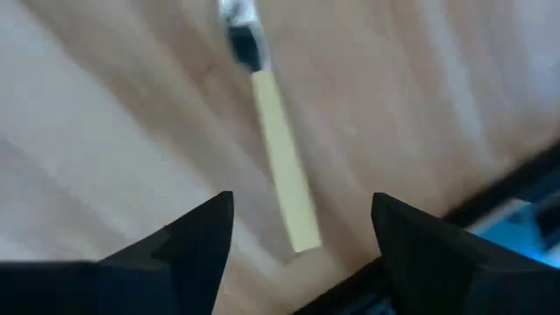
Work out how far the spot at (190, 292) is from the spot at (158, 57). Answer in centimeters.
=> 11.1 cm
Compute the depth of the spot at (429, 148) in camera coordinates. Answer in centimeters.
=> 18.3 cm
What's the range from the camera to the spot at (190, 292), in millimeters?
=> 66 mm
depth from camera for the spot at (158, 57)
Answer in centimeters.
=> 13.6 cm
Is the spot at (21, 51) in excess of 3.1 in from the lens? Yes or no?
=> yes
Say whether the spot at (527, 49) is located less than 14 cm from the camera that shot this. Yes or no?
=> no
